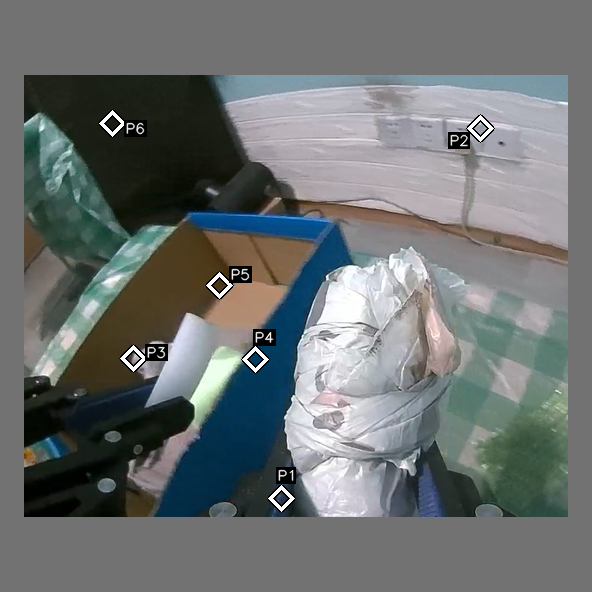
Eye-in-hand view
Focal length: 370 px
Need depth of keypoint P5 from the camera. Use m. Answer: 0.496
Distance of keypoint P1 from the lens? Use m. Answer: 0.080
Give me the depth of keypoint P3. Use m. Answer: 0.388
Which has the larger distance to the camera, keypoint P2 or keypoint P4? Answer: keypoint P2
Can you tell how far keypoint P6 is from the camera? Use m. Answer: 0.777
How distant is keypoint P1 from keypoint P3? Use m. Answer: 0.357
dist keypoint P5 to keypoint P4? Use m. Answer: 0.260
